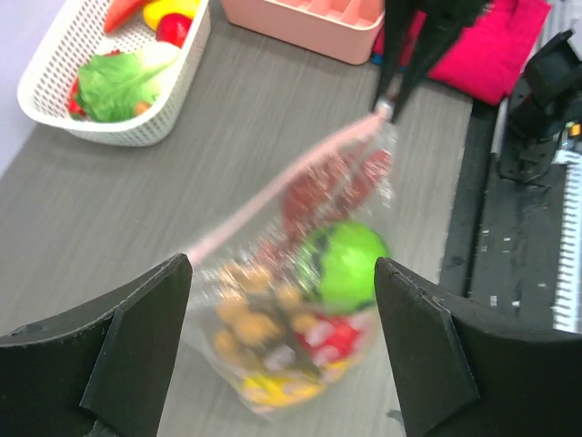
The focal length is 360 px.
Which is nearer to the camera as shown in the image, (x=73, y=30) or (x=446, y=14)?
(x=446, y=14)

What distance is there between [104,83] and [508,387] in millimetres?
589

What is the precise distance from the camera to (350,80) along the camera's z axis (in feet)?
1.98

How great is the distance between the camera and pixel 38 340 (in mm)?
67

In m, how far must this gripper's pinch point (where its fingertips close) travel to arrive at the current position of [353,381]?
0.34

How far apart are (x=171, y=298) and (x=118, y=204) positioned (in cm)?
48.4

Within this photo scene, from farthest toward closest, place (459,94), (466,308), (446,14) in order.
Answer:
1. (459,94)
2. (446,14)
3. (466,308)

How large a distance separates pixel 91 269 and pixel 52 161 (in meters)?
0.21

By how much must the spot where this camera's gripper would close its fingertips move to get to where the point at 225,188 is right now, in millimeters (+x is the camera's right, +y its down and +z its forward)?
(-97, -68, 396)

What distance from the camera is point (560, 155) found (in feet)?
1.72

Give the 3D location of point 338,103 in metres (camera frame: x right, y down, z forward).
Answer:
(0.078, -0.193, 0.589)

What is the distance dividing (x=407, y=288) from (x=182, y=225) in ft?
1.52

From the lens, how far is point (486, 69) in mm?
554

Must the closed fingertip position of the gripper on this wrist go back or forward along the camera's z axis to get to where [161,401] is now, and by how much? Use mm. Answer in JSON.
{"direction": "back", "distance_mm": 35}

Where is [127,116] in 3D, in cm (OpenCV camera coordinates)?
(-24.3, -15.3, 52.5)

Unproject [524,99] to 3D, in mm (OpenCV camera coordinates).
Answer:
(335, -174, 509)

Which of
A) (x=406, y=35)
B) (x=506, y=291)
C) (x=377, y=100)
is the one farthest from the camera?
(x=506, y=291)

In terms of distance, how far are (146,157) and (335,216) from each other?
0.40 metres

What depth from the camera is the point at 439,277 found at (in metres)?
0.48

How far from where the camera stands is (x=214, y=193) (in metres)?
0.54

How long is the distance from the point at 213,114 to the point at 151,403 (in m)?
0.55

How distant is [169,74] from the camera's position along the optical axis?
540 mm

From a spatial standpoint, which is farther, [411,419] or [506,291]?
[506,291]

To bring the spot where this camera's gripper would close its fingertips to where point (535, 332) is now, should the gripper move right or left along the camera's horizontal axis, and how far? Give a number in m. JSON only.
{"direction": "right", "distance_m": 0.052}

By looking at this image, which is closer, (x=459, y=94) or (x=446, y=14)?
(x=446, y=14)

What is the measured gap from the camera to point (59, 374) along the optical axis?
0.205 ft

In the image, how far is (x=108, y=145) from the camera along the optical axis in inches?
23.23
